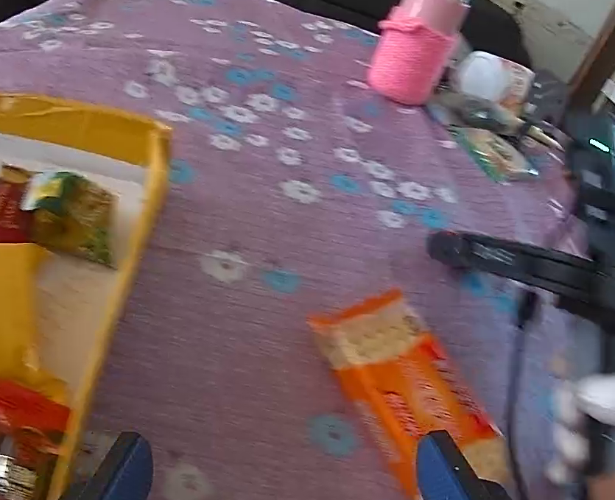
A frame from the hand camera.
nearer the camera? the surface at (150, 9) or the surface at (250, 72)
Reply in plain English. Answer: Should be the surface at (250, 72).
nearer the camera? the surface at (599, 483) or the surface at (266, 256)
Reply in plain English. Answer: Should be the surface at (599, 483).
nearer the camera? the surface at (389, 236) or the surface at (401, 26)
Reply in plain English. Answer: Should be the surface at (389, 236).
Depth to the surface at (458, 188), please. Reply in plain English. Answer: About 15.5 inches.
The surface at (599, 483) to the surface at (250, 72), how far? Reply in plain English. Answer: Best guess: 15.7 inches.
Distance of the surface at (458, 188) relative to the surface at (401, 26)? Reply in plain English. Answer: 7.6 inches
